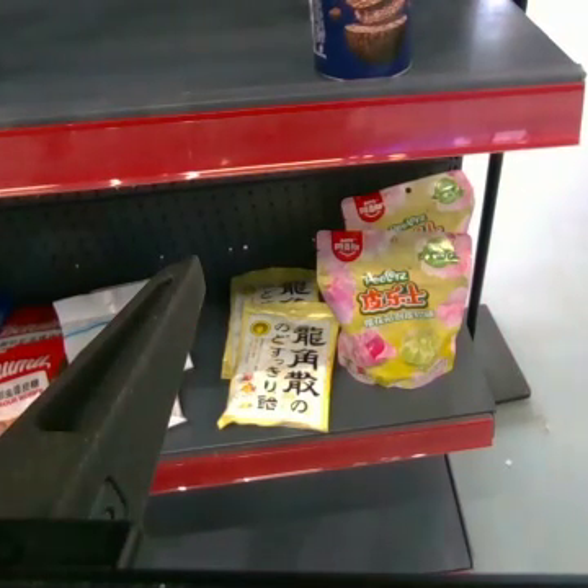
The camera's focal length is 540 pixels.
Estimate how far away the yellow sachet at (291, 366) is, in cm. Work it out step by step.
True size: about 11.7 cm
Edge pixels: (241, 361), (332, 371)
Size in the image = sqrt((332 - 241)^2 + (371 - 361)^2) = 92 px
Distance = focal length * true size / size in the image = 540 * 11.7 / 92 = 68.7 cm
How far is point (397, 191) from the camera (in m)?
0.653
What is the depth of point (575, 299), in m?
1.485
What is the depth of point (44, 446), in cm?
7.7
